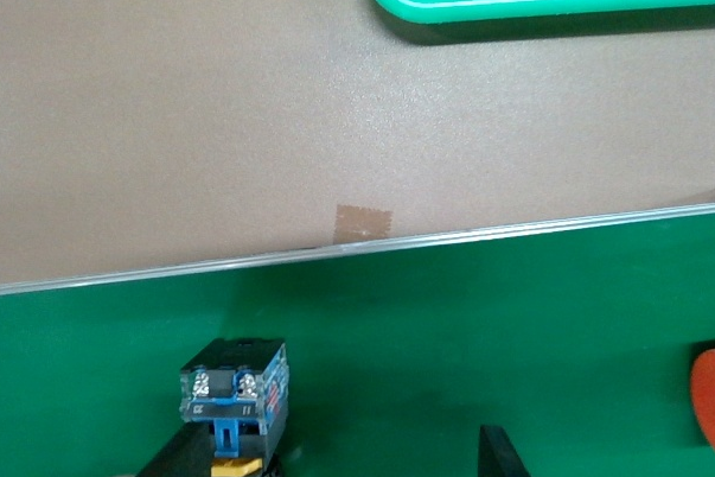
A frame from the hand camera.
### From the wrist camera, does the green-capped button near (237, 440) show up left or right of the gripper?
Left.

